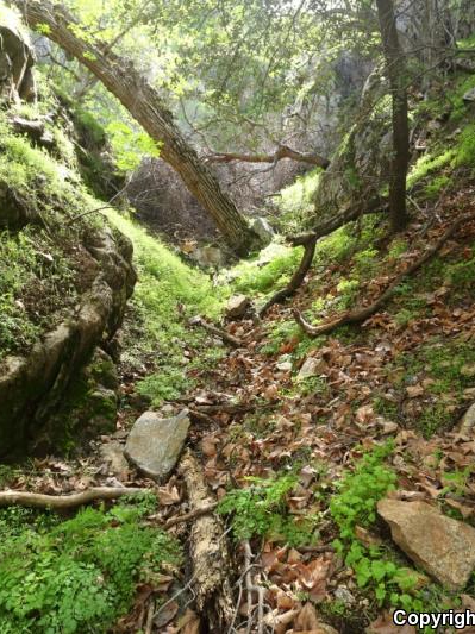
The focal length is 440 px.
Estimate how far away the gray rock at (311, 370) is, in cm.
476.6
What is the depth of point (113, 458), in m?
4.059
